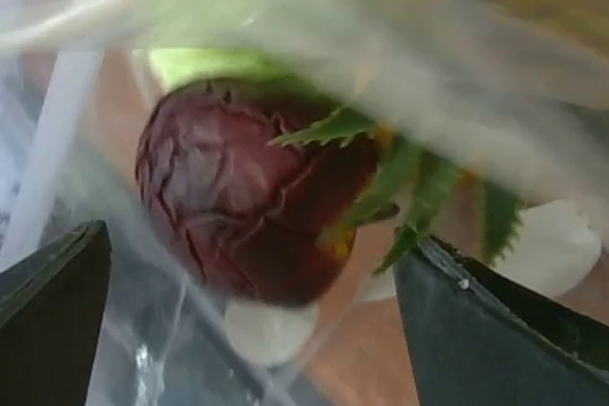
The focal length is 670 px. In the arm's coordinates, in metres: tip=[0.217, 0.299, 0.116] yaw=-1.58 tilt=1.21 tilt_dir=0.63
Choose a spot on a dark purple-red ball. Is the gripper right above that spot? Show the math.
Dark purple-red ball: pixel (237, 183)
Going straight down, the gripper lands at: (519, 211)
Error right in the picture ≈ -0.011 m
Error up in the picture ≈ 0.012 m
Picture right, in the arm's axes = (cos(yaw), sin(yaw)) = (cos(-1.58), sin(-1.58)) = (-0.009, -1.000)
Picture up, in the arm's axes = (-sin(yaw), cos(yaw)) = (1.000, -0.009)
Move = error right × picture right + error up × picture up = -0.011 × (-0.009, -1.000) + 0.012 × (1.000, -0.009) = (0.012, 0.011) m
New position = tip + move = (0.217, 0.299) + (0.012, 0.011) = (0.229, 0.310) m
Distance to move = √(0.012² + 0.011²) = 0.016 m
Lined up (within 0.02 m)? 0.016 < 0.02, so yes
